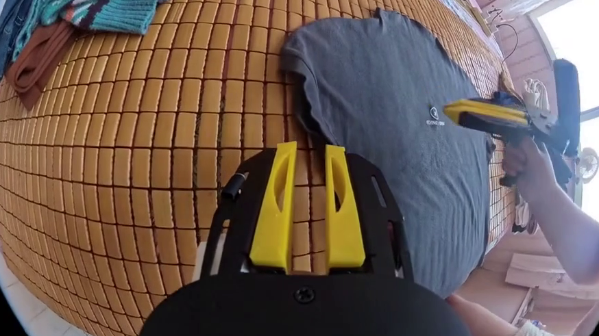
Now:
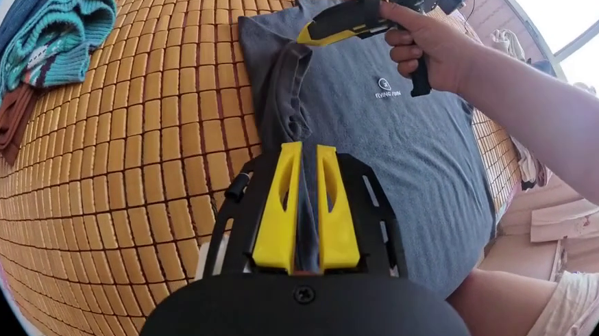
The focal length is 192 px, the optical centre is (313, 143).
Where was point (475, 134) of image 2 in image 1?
[489, 173]
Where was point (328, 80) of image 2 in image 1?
[395, 100]
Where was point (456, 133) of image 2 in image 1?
[476, 169]
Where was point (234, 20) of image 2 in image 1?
[320, 16]
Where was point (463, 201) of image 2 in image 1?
[467, 228]
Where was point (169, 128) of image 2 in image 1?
[254, 115]
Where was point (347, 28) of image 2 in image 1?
moved
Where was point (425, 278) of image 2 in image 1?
[425, 285]
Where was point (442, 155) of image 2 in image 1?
[462, 185]
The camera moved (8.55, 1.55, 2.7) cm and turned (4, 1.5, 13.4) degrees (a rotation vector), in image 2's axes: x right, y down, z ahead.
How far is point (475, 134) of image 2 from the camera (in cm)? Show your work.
Match in image 1: (489, 173)
Lens distortion: too large to triangulate
Depth: about 39.7 cm
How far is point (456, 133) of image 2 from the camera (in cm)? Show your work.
Match in image 1: (476, 169)
Lens distortion: too large to triangulate
Depth: about 35.0 cm
